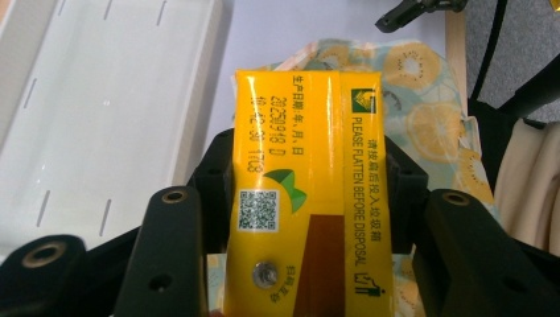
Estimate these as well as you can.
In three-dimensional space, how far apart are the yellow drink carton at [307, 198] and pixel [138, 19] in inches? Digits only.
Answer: 13.5
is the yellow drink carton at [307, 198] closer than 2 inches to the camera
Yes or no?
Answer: No.
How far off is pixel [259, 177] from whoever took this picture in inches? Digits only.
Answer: 3.3
